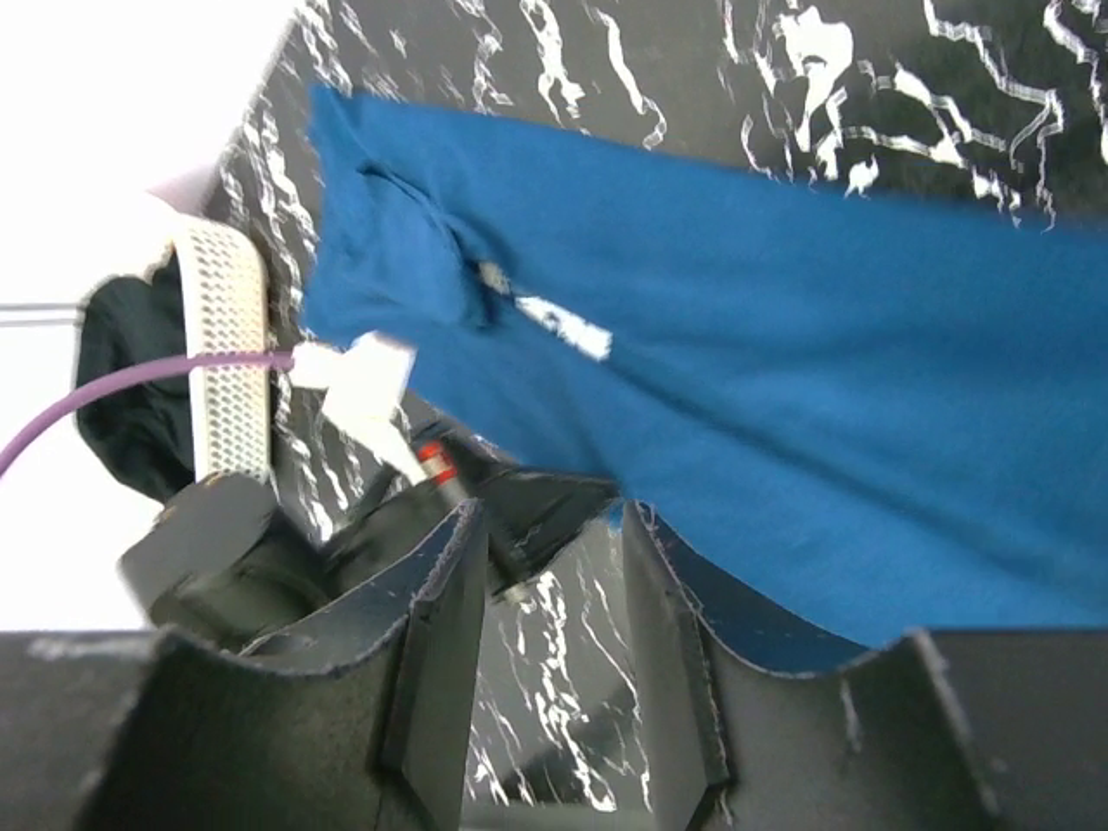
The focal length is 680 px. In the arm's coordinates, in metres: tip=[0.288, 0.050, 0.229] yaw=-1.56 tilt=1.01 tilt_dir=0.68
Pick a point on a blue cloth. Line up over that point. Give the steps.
Blue cloth: at (852, 390)
Going straight down, the gripper lands at: (887, 416)
Error right in the image: about -0.016 m
Error up in the image: about 0.010 m
Image right, in the arm's axes = (cos(yaw), sin(yaw)) = (cos(-1.56), sin(-1.56)) = (0.011, -1.000)
Image up, in the arm's axes = (-sin(yaw), cos(yaw)) = (1.000, 0.011)
Move = error right * image right + error up * image up = -0.016 * (0.011, -1.000) + 0.010 * (1.000, 0.011) = (0.010, 0.016) m
Goal = tip + move = (0.288, 0.050) + (0.010, 0.016) = (0.298, 0.066) m
Distance to move = sqrt(0.010^2 + 0.016^2) = 0.019 m
Lined up already (within 0.02 m)? 0.019 < 0.02, so yes
